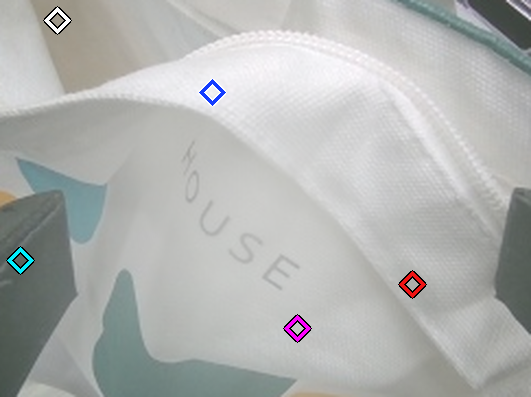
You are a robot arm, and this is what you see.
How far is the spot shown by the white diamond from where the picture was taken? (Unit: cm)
It's 19.8 cm away.
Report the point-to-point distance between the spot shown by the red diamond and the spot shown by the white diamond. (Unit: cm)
About 18.0 cm.
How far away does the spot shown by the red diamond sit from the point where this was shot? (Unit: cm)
The spot shown by the red diamond sits about 11.0 cm away.
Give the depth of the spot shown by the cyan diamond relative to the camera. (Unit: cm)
The depth is 7.2 cm.
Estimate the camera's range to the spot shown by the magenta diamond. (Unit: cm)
Looks like 14.0 cm.
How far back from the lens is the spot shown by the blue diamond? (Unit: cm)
8.8 cm from the camera.
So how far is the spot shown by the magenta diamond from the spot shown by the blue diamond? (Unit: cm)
Roughly 8.0 cm.
